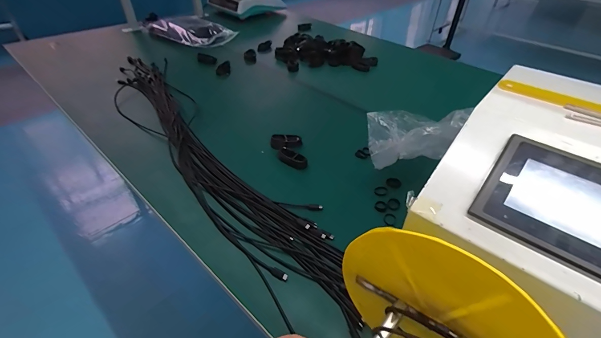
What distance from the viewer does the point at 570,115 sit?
0.997 feet

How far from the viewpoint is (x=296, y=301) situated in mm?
468

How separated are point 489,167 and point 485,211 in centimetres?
4.8

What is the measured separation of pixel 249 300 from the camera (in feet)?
1.563

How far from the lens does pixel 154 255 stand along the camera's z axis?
1417 millimetres

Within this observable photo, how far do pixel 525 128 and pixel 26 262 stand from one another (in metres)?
1.934

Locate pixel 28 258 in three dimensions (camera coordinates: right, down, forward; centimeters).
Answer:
(-125.2, 41.4, 143.8)

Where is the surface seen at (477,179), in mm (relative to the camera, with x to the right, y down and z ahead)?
(170, 10, 284)

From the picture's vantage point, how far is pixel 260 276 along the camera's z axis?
482 mm

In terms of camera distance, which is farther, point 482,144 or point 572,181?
point 482,144

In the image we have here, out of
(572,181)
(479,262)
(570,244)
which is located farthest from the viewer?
(572,181)

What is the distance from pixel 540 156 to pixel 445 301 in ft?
0.533

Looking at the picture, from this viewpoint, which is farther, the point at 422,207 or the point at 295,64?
the point at 295,64

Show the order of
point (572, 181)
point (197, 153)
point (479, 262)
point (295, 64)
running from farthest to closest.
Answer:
point (295, 64) > point (197, 153) > point (572, 181) > point (479, 262)

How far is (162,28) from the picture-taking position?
1.169 metres

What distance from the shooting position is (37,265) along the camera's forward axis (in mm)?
1408

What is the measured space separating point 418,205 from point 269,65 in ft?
2.983

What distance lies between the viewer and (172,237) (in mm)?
1422

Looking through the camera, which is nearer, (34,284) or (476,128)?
(476,128)

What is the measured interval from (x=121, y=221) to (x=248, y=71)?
0.873 meters

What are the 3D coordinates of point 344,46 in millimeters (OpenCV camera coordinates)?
(167, -457, 1135)

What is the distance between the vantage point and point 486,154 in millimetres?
293

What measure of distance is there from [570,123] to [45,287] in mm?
1894
